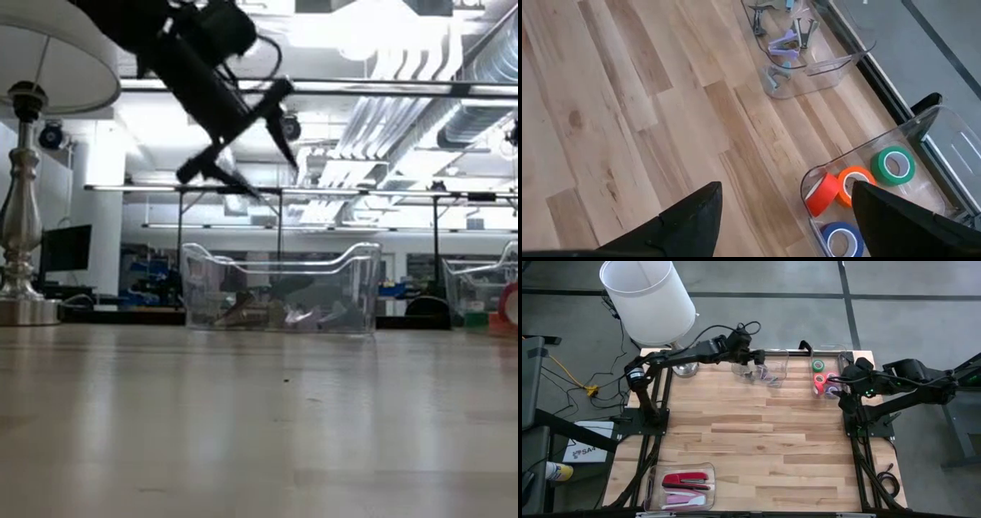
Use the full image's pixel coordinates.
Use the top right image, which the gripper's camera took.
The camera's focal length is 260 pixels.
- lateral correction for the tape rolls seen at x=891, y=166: Right.
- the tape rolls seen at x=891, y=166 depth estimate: 41.5 centimeters.
